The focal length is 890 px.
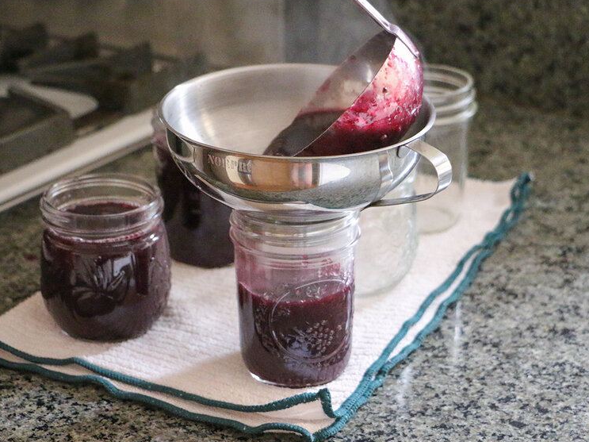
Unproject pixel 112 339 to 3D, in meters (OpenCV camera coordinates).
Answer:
(-0.16, 0.10, 0.78)

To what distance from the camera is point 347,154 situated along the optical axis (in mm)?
641

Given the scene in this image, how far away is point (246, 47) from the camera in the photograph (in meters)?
1.35

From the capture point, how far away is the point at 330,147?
0.69m

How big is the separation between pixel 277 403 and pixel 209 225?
10.4 inches

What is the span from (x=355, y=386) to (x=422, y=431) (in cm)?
7

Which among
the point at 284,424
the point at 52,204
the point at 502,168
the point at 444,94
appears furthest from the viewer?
the point at 502,168

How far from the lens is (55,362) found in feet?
2.46

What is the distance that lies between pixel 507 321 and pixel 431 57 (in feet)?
2.15

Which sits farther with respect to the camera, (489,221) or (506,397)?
(489,221)

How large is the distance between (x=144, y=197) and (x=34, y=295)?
0.15 metres

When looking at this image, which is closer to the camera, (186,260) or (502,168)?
(186,260)

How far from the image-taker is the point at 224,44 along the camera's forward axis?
1349mm

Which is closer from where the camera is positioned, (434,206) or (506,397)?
(506,397)

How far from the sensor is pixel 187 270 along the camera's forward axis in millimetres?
916

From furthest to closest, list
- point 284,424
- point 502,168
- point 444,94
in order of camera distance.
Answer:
1. point 502,168
2. point 444,94
3. point 284,424

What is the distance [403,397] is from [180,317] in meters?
0.23

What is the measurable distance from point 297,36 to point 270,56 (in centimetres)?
5

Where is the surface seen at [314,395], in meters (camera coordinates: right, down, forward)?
(0.02, 0.13, 0.68)

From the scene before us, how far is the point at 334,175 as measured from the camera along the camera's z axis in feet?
2.02

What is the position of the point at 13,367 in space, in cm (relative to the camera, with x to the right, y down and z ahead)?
(-24, 12, 76)

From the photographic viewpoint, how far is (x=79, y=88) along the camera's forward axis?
3.96 feet

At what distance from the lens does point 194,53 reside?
4.43ft
